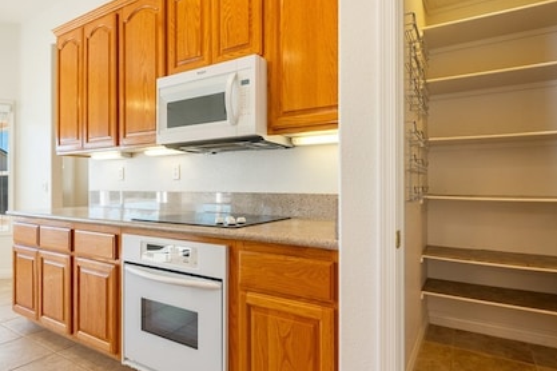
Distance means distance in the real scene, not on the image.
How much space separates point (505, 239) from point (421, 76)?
4.17 feet

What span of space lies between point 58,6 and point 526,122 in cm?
438

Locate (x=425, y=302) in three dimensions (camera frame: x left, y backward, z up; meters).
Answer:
(-1.07, -2.38, -0.85)

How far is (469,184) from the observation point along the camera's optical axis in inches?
91.9

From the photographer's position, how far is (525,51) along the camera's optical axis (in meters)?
2.19

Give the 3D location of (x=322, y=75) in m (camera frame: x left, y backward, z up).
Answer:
(-0.21, -1.59, 0.53)

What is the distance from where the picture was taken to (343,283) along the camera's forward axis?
114 centimetres

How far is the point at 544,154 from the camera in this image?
213 cm

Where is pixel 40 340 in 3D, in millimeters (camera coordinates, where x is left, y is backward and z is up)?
(1604, -2313, -1054)

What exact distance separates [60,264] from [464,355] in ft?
8.37

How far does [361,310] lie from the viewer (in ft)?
3.64

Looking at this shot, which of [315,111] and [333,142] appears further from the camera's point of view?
[333,142]

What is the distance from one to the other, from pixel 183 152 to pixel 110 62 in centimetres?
80

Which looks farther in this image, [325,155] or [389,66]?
[325,155]

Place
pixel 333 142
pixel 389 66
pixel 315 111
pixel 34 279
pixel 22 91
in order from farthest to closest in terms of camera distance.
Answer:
pixel 22 91, pixel 34 279, pixel 333 142, pixel 315 111, pixel 389 66

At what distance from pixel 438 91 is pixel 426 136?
34cm

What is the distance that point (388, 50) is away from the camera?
106 cm

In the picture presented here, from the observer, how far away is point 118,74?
2.36 m

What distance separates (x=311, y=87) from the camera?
1627 mm

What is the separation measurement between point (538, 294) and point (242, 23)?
2490 millimetres

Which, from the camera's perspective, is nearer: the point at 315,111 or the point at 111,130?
the point at 315,111

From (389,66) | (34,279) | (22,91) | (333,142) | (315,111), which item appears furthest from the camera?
(22,91)

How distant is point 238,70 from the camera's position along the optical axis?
1.73 metres
